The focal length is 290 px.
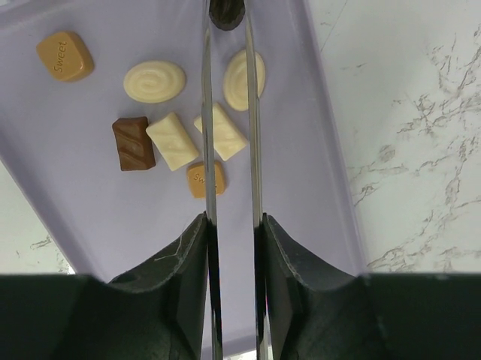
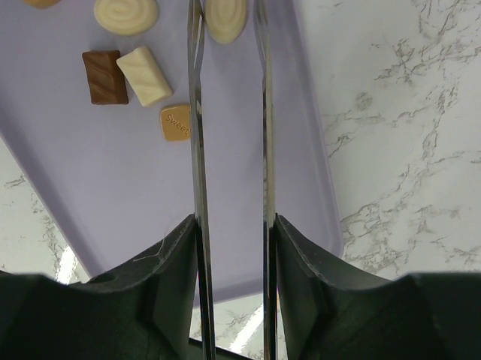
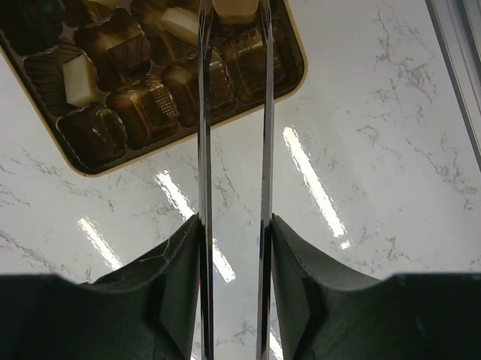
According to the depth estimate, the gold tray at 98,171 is 0.214 m from the camera.
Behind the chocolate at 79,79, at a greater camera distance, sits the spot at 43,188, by 0.063 m.
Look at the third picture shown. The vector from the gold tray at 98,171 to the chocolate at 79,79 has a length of 0.072 m.
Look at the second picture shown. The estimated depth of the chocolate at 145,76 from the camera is 0.190 m.
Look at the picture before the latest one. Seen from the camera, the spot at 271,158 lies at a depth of 0.228 m.
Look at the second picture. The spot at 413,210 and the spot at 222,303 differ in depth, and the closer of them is the spot at 413,210.
